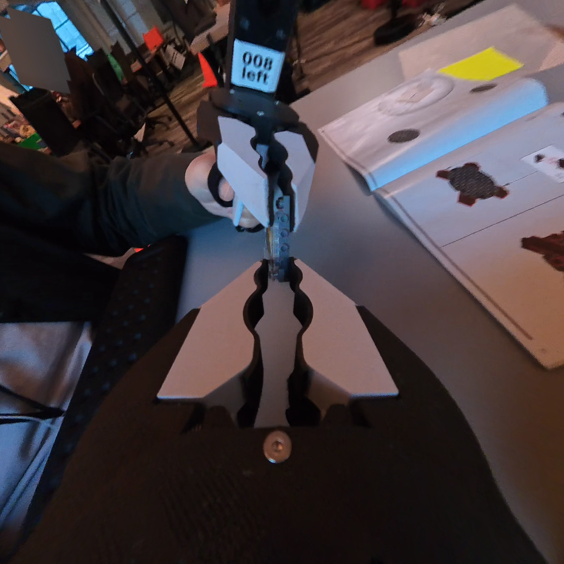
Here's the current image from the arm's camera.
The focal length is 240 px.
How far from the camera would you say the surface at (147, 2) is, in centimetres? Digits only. 483.0
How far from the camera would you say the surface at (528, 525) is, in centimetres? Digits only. 10.3
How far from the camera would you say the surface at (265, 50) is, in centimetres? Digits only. 18.1
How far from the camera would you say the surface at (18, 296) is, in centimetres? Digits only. 25.0
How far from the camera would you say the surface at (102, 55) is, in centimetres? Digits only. 250.3
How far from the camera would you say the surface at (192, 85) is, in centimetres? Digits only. 451.0
